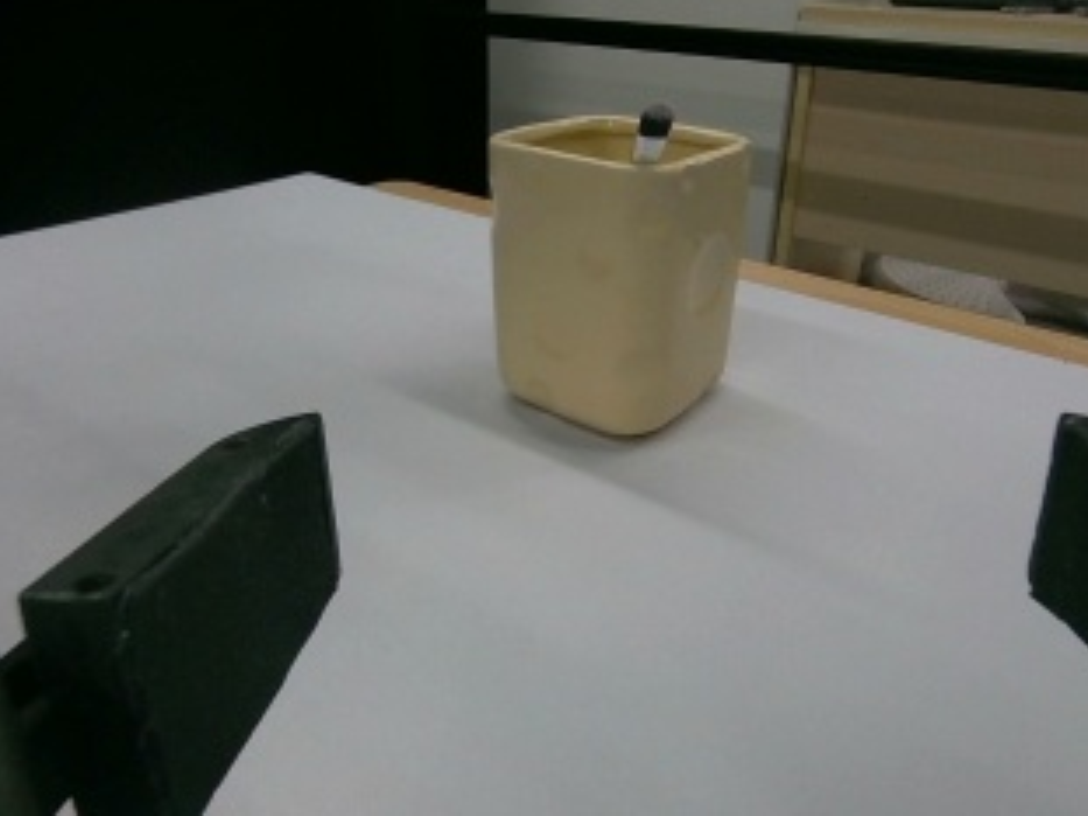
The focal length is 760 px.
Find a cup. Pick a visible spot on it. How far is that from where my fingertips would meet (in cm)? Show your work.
Where the fingertips would meet: pixel (674, 439), depth ~ 11.2 cm
Cup: pixel (617, 229), depth ~ 25.8 cm
Forward = object depth - fingertip depth = 25.8 - 11.2 = 14.6 cm
Right of the fingertips ~ -0.8 cm
Down from the fingertips ~ -6.3 cm
Distance = sqrt(forward**2 + right**2 + down**2) = sqrt(14.6**2 + (-0.8)**2 + (-6.3)**2) = 15.9 cm
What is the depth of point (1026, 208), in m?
1.315
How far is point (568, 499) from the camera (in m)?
0.271
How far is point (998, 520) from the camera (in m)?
0.267
